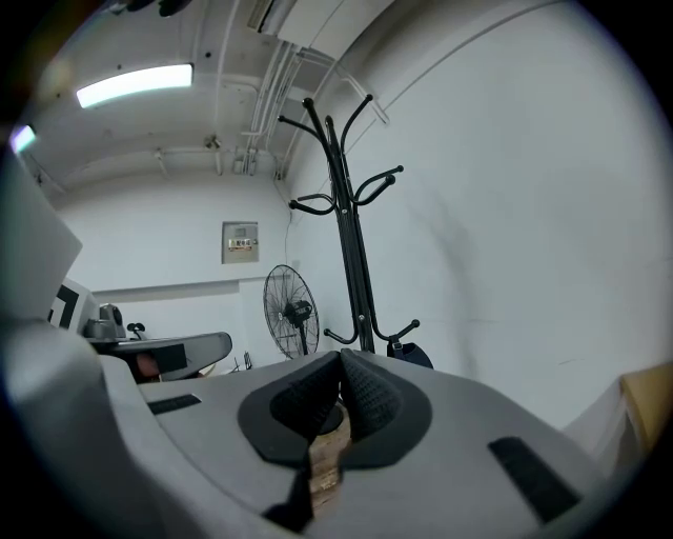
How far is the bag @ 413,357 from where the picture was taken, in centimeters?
34.0 centimeters or so.
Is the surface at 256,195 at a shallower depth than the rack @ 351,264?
No.
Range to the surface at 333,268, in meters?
1.379 meters, roughly.
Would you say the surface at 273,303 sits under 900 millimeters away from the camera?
No.
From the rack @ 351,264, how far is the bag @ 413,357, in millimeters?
Somewhere around 276 millimeters.
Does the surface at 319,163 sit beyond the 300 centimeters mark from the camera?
No.
